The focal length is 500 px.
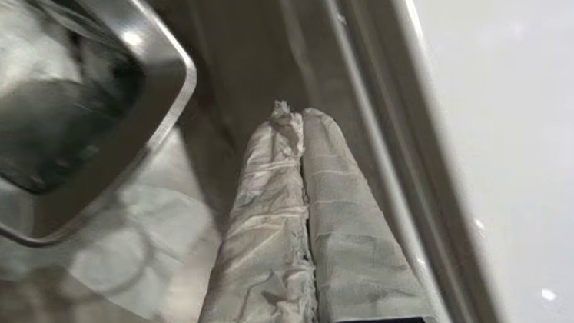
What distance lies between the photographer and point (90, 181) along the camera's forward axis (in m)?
0.321

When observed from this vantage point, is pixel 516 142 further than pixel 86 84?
No

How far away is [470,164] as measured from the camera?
0.237m

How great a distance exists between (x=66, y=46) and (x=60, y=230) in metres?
0.176

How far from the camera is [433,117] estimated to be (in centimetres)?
22.7

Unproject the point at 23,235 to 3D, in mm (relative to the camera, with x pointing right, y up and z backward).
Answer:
(-171, -48, -309)

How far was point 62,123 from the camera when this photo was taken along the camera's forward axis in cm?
34.9

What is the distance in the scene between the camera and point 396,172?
24.9cm

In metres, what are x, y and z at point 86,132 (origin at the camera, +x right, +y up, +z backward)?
(-0.140, 0.020, -0.336)

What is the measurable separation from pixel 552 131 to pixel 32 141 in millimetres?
322

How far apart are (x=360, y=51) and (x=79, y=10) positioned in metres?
0.208

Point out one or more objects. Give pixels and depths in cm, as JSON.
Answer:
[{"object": "chrome waste bin", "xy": [8, 66], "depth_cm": 39.8}]

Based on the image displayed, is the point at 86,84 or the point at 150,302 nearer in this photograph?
the point at 86,84

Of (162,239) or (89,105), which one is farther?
(162,239)

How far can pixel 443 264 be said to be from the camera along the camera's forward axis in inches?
10.04

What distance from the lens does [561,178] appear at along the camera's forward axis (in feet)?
0.856

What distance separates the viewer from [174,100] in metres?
0.334

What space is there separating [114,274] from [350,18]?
1.686 feet
